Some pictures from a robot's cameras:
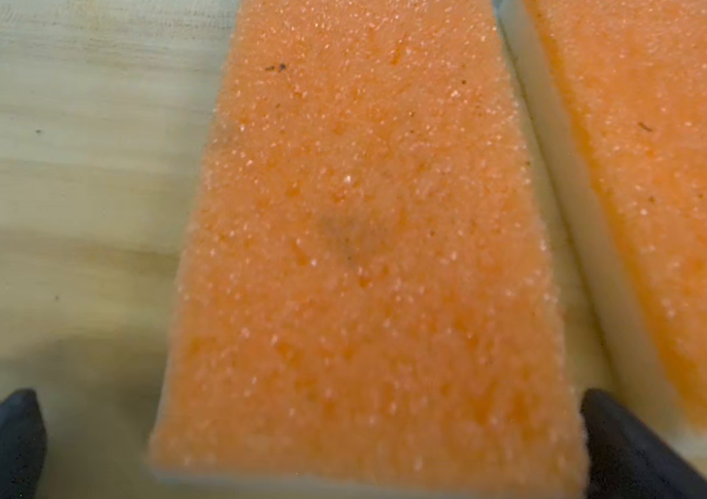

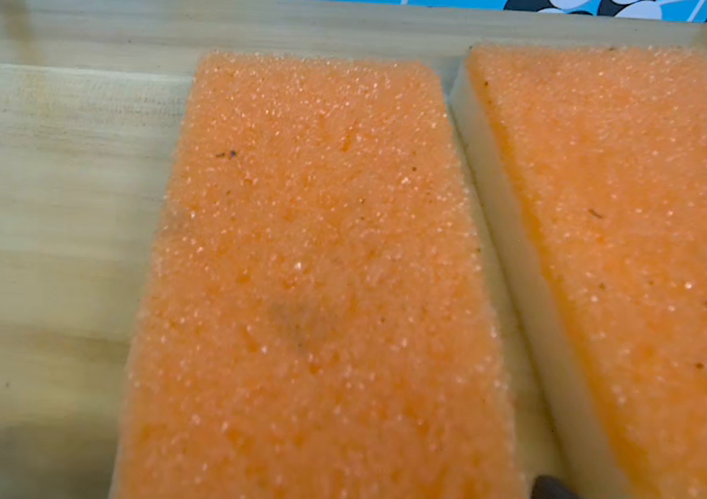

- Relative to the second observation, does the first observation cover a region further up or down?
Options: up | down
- down
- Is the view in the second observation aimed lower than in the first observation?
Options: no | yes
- no
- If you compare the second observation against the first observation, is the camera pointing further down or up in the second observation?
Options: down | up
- up
